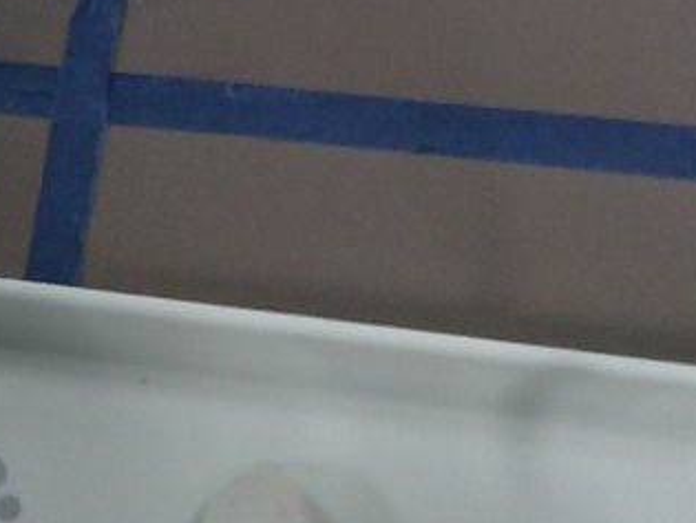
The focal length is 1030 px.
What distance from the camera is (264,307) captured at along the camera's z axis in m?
0.175

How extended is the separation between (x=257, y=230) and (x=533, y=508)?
0.065 meters

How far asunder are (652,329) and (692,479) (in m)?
0.025

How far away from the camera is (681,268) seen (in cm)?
17.7

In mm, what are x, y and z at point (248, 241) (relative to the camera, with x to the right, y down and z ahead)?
(-17, -3, 178)

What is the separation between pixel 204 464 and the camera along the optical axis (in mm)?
168

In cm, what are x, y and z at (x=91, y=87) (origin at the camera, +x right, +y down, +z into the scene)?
(-4.6, -3.1, 18.4)

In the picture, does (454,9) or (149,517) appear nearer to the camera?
(149,517)

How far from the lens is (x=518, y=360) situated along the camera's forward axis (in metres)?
0.162

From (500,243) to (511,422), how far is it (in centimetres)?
3.1

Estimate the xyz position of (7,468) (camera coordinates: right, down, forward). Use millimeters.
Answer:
(-56, 34, 167)

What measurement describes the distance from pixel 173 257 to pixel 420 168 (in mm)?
46

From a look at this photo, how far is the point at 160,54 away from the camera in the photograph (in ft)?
0.606

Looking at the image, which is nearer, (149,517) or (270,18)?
(149,517)

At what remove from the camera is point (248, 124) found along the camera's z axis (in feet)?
0.597

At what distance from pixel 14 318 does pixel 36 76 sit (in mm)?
46

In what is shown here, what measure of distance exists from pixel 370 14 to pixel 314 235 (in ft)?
0.139

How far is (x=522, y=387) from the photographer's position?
0.165 m

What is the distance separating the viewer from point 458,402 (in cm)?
16.8

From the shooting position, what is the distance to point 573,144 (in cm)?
18.1
